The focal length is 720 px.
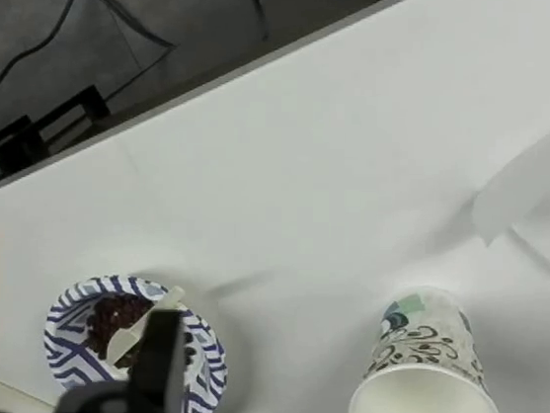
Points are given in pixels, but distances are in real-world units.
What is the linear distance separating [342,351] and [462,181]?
0.16m

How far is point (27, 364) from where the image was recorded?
622 mm

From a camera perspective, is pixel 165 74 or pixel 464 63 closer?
pixel 464 63

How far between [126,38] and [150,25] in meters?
0.06

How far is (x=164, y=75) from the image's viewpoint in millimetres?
1411

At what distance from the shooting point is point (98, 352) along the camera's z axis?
59.0 centimetres

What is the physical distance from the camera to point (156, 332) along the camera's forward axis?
0.14 metres

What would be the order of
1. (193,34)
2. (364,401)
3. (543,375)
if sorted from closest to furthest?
(364,401) → (543,375) → (193,34)

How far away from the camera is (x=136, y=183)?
1.727 feet

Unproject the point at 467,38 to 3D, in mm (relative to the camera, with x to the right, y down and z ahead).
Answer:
(113, -98, 442)

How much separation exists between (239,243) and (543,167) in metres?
0.21

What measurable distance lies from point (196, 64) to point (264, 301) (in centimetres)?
92.0

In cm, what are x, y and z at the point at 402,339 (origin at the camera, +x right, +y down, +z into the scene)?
(7.8, 8.2, 44.6)

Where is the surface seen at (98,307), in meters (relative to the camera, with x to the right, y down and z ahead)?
(-0.143, 0.082, 0.572)

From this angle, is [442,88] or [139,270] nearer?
[442,88]

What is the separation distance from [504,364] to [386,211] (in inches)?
5.73

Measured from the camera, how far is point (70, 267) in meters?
0.57

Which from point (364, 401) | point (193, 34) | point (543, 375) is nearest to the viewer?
point (364, 401)

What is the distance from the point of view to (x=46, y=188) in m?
0.54

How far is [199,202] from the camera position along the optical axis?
52.2cm

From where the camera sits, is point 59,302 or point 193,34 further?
point 193,34

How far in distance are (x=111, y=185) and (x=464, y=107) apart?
25.2 centimetres

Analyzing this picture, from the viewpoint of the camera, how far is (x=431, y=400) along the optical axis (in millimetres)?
464
